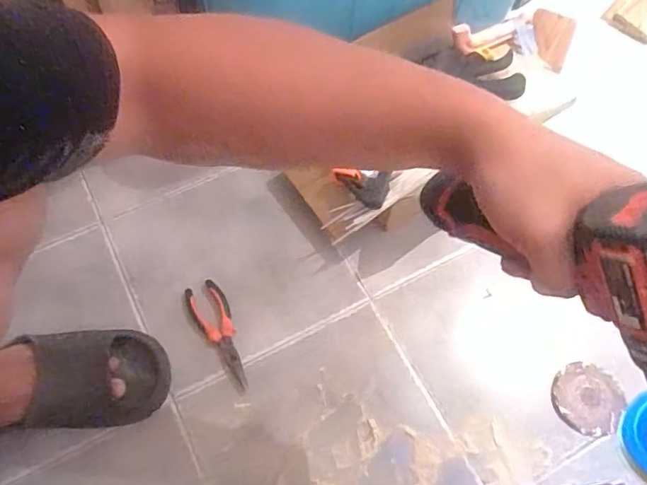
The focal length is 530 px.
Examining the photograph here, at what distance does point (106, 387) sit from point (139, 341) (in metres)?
0.068

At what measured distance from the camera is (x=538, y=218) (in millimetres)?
304

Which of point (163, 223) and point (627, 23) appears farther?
point (627, 23)

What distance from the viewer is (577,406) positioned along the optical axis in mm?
697

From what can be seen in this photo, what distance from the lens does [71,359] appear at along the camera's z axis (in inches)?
26.97

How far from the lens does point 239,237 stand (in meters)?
0.798

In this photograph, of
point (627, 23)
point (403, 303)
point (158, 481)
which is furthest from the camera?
point (627, 23)

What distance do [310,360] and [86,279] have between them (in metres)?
0.348

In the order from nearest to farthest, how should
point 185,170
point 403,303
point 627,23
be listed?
point 403,303 < point 185,170 < point 627,23

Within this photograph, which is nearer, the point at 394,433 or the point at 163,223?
the point at 394,433

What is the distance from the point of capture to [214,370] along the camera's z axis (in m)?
0.714

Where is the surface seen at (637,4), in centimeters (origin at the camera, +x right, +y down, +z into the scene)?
(59.9, -45.5, 101.8)

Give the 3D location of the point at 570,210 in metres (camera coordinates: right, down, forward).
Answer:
(0.140, -0.018, 0.302)

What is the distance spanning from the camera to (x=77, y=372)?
683 mm

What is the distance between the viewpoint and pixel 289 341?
739mm

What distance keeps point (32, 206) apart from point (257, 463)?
1.437ft

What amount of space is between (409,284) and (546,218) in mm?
484

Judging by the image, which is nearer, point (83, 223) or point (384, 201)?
point (384, 201)

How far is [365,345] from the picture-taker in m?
0.736

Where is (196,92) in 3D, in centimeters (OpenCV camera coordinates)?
(-7.7, -9.1, 32.1)

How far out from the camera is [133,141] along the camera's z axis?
329mm

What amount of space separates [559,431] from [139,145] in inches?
24.59

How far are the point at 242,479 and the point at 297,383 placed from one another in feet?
0.441
